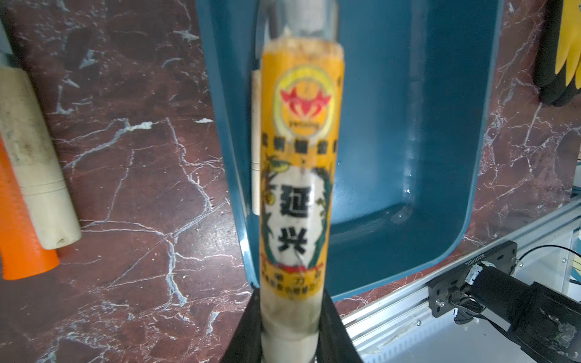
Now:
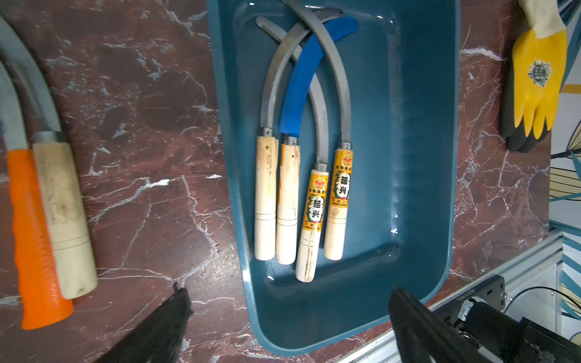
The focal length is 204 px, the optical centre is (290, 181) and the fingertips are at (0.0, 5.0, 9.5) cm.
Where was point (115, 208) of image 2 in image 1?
[93, 153]
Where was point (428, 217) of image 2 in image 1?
[447, 173]
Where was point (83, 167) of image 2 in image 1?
[48, 103]
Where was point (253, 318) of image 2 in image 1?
[250, 273]
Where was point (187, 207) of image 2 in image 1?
[175, 156]
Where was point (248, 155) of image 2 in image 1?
[241, 94]
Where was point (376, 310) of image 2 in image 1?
[380, 272]
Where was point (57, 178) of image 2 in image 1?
[15, 111]
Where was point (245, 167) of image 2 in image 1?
[238, 109]
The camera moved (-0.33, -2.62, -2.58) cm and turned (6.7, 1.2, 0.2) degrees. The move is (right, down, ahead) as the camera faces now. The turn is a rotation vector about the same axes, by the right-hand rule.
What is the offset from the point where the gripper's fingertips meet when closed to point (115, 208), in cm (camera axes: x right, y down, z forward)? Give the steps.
In image 1: (93, 153)
Lens distortion: small, but non-square pixels can throw off triangulation
Depth by eye ≈ 20.0 cm
Right of the camera ≈ -17.1 cm
Down from the camera ≈ 2.5 cm
Offset = (right, down, depth) − fingertips = (-17.1, 2.5, 20.0) − (0.0, 5.0, 9.5) = (-17.1, -2.5, 10.5) cm
Between the fingers? no
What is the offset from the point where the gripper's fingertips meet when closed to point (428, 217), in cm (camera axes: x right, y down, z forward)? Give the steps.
In image 1: (447, 173)
Lens distortion: small, but non-square pixels can throw off triangulation
Depth by eye ≈ 26.7 cm
Right of the camera ≈ 18.1 cm
Down from the camera ≈ 4.5 cm
Offset = (right, down, depth) − fingertips = (18.1, 4.5, 26.7) − (0.0, 5.0, 9.5) = (18.1, -0.5, 17.2) cm
Between the fingers? no
